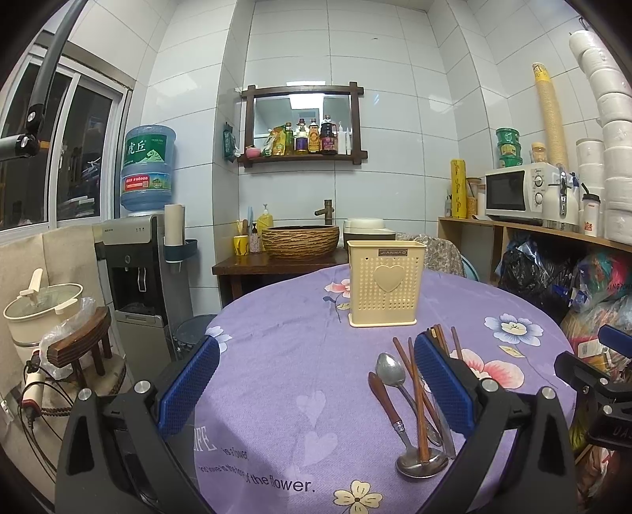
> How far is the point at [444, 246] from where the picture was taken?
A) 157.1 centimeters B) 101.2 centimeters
B
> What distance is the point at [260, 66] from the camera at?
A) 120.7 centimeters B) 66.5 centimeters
A
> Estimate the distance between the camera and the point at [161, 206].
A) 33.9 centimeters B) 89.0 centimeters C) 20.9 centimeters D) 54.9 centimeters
B
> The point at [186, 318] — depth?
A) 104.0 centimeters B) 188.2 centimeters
A
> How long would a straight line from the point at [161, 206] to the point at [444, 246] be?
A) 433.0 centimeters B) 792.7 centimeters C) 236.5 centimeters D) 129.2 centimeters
D
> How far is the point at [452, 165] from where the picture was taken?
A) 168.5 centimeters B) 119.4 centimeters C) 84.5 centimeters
B
